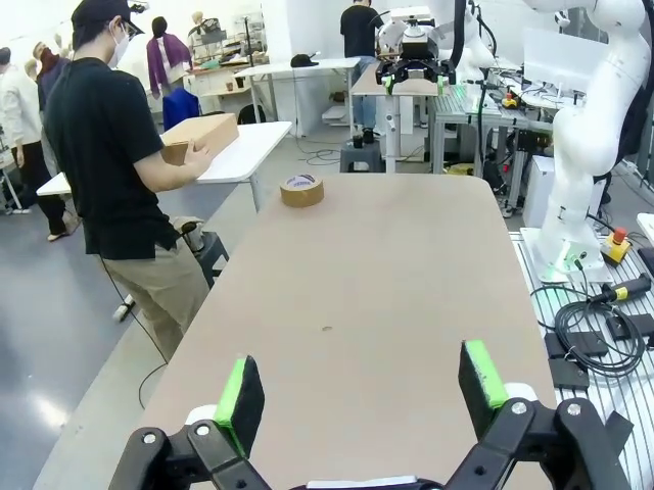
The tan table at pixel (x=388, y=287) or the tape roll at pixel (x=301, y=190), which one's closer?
The tan table
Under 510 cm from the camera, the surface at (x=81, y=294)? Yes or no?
Yes
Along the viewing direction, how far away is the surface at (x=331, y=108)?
436 cm
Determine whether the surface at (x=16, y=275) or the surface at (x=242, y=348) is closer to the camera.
The surface at (x=242, y=348)
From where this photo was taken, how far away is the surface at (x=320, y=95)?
413 cm
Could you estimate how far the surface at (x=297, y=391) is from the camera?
50 cm
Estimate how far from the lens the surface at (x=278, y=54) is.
374 cm
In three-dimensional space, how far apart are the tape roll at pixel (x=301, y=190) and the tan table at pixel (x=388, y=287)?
37 cm
